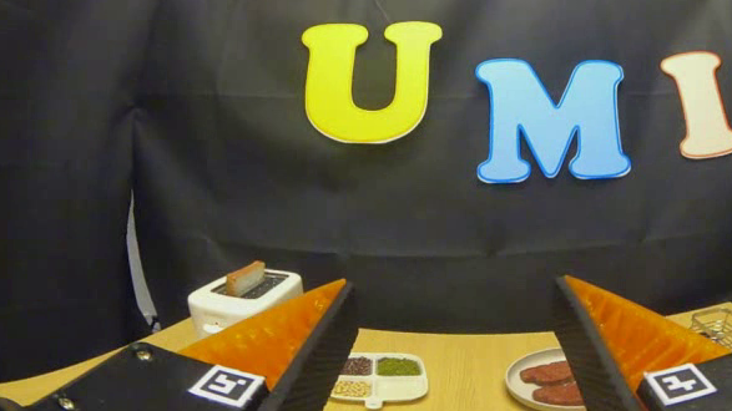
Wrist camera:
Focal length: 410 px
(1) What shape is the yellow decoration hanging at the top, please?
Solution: The letter U.
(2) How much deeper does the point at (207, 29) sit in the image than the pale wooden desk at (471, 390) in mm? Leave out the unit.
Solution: 361
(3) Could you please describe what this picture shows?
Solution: A gripper with two orange and black fingers faces a wooden table holding a white toaster with bread, a divided dish of small foods and a plate of meat-like pieces, with colourful letters hung on a black cloth behind.
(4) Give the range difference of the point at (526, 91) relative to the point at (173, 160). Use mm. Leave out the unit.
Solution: -146
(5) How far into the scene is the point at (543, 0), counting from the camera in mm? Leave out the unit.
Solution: 740
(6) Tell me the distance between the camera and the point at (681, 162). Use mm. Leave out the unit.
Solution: 686
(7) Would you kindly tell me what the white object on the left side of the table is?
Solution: It is a toaster with a slice of bread sticking out of it.
